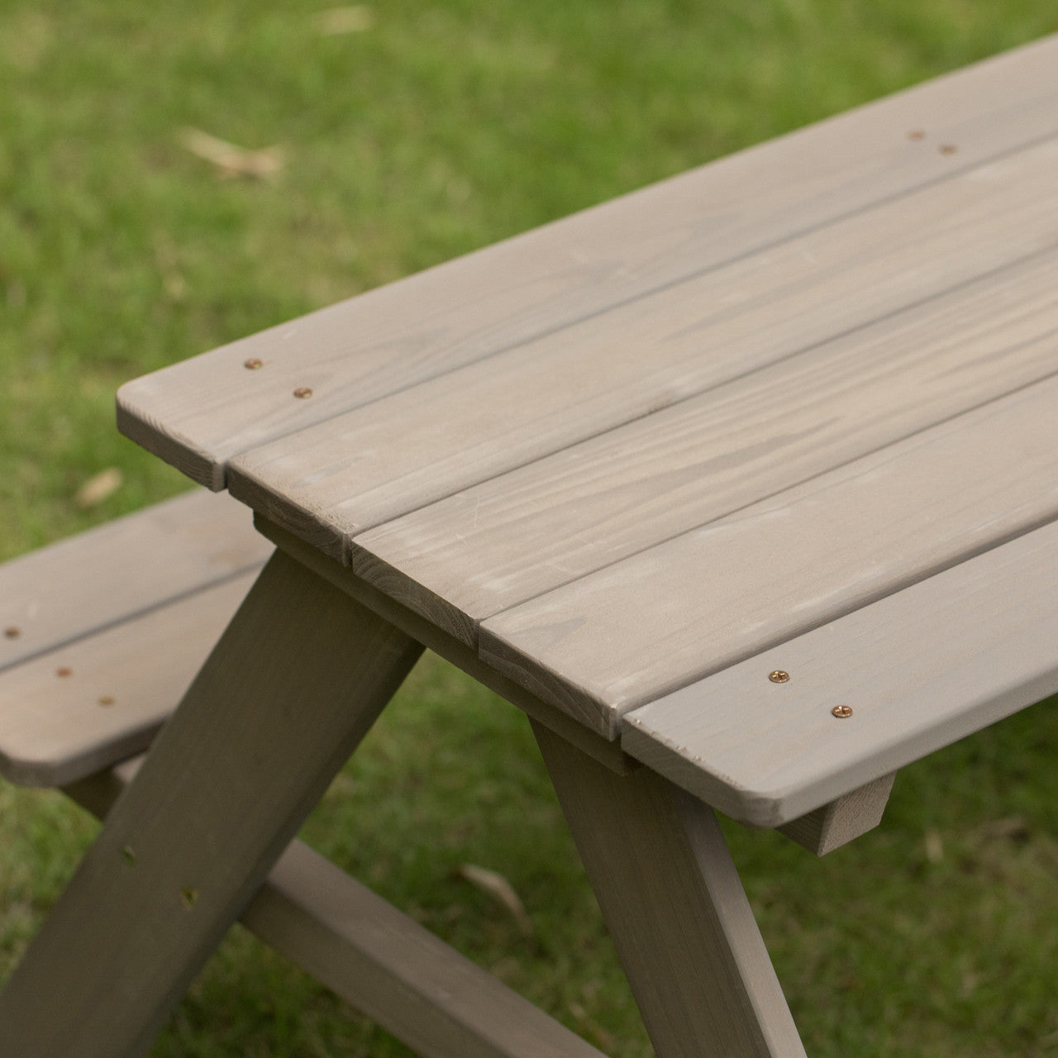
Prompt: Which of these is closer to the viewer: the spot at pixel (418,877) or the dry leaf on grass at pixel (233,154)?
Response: spot at pixel (418,877)

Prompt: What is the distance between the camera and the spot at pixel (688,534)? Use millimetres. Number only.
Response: 937

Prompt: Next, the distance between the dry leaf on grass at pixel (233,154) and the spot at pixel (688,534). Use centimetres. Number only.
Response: 92.7

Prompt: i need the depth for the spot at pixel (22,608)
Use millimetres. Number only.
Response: 1168

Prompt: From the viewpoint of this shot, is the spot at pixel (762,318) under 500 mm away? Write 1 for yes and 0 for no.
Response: 0

